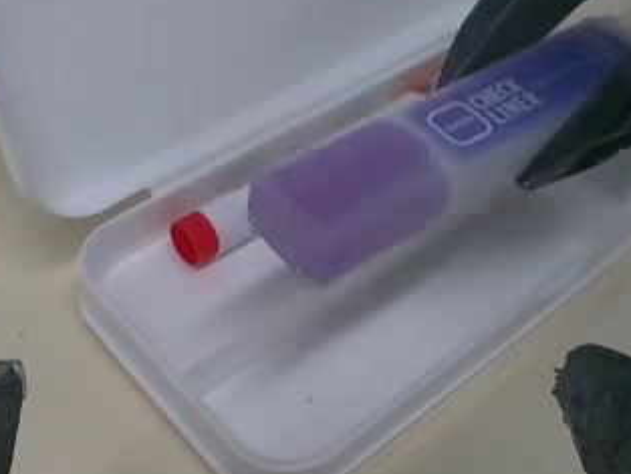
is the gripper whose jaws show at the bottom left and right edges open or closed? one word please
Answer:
open
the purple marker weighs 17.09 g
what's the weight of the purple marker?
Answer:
17.09 g
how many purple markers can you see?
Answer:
there's just one purple marker.
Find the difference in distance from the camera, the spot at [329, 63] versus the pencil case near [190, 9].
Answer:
40 millimeters.
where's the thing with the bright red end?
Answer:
it's inside the open white case.
